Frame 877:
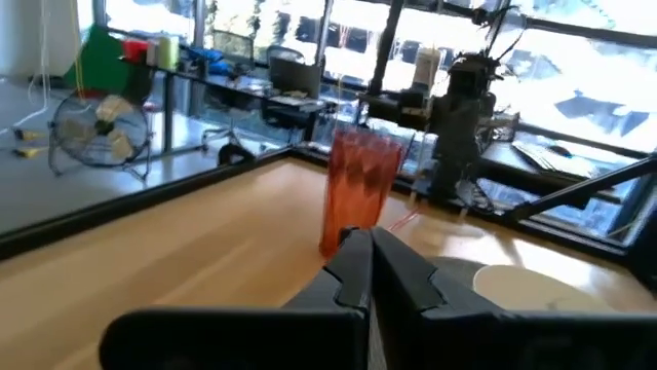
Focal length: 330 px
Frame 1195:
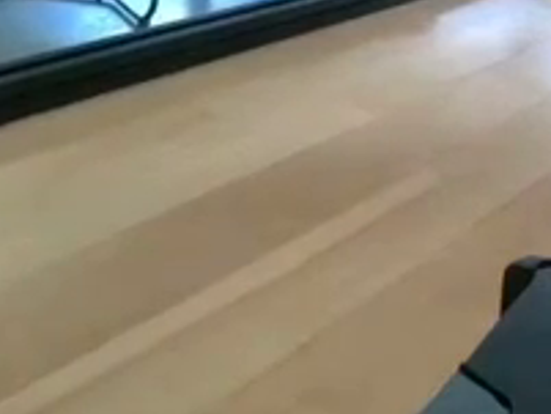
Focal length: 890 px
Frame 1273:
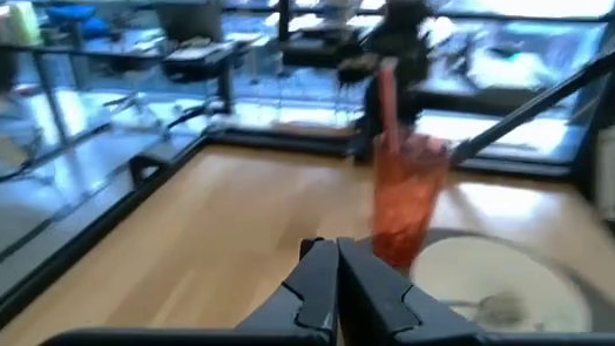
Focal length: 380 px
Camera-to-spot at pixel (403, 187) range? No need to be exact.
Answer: Roughly 0.4 m.
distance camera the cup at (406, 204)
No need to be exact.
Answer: Roughly 0.5 m.
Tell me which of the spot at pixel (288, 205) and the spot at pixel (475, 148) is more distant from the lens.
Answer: The spot at pixel (475, 148).
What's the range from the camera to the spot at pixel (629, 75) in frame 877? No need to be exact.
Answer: Roughly 2.6 m.
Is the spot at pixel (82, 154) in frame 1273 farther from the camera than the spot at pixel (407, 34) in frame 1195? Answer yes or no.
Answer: Yes.
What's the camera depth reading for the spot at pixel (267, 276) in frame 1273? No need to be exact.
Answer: Roughly 0.5 m.
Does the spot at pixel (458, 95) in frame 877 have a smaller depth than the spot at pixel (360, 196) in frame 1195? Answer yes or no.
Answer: No.
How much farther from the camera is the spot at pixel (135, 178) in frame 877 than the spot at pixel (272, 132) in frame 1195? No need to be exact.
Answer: 2.2 m.
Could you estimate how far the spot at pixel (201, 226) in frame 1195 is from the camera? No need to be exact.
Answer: Roughly 0.4 m.
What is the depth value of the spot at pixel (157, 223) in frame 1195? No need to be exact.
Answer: Roughly 0.4 m.
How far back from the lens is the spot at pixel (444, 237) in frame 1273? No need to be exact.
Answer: Roughly 0.5 m.
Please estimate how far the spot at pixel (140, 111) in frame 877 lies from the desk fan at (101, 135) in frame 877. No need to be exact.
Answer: Roughly 0.4 m.
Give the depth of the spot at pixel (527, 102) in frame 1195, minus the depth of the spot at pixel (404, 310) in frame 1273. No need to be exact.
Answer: 0.5 m.
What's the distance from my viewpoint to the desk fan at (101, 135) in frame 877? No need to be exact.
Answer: Roughly 2.6 m.
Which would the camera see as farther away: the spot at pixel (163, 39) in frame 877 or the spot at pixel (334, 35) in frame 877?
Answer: The spot at pixel (334, 35) in frame 877.
